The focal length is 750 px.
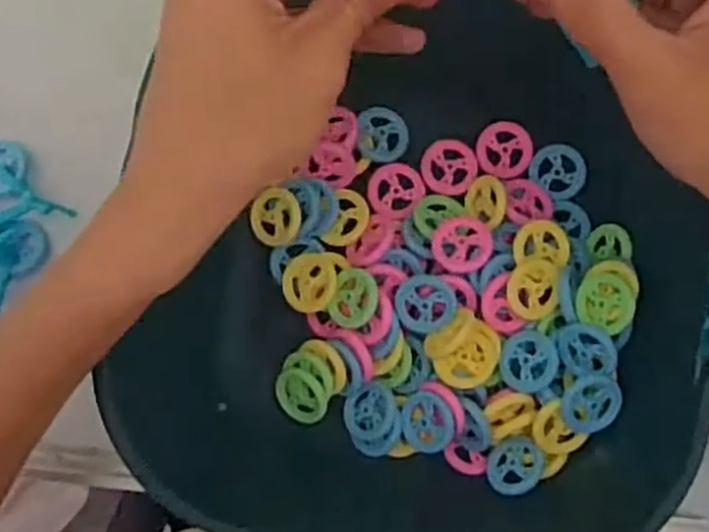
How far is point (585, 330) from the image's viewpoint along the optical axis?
347 millimetres

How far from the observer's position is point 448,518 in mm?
364

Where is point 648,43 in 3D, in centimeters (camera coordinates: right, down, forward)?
(9.3, -7.0, 23.3)

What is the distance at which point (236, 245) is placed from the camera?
385 millimetres

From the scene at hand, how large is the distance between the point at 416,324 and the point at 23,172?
0.214 meters

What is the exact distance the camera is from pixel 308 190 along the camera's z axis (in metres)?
0.382

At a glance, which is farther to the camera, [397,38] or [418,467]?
[418,467]

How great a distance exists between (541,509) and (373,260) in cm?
14.7

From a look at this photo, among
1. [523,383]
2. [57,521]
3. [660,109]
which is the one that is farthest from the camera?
[57,521]

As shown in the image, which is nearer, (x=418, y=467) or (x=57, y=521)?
(x=418, y=467)

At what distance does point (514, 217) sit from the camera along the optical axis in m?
0.381

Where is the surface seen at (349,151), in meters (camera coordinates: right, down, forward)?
(-0.002, -0.059, 0.388)

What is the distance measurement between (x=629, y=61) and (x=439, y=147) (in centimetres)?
16.6

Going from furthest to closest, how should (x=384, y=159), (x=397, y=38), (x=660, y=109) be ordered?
(x=384, y=159)
(x=397, y=38)
(x=660, y=109)

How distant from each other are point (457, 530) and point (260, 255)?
17.1 cm

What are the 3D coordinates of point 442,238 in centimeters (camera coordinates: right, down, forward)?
(4.4, -1.4, 37.2)

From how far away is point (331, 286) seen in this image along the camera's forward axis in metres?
0.372

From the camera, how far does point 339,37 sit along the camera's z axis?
0.779 ft

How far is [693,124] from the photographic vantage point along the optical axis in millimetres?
236

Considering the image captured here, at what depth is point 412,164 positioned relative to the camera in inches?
15.64

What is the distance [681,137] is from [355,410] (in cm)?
20.7

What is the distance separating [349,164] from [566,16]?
0.168 m

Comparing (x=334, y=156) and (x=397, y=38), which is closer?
(x=397, y=38)
